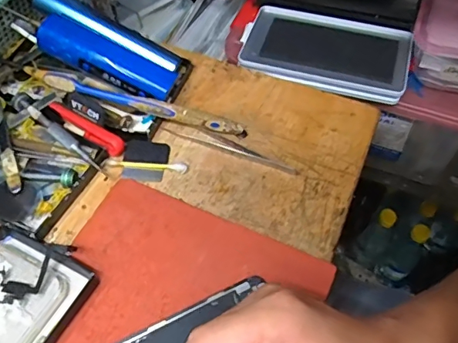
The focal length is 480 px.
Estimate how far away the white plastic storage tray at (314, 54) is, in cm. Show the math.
Endpoints: (244, 37), (409, 70)
Physical size ≈ 19.3 cm
Size in pixels = √((409 − 244)² + (70 − 37)²) = 168 px
Distance = focal length × physical size / size in pixels = 480 × 19.3 / 168 = 55.1 cm
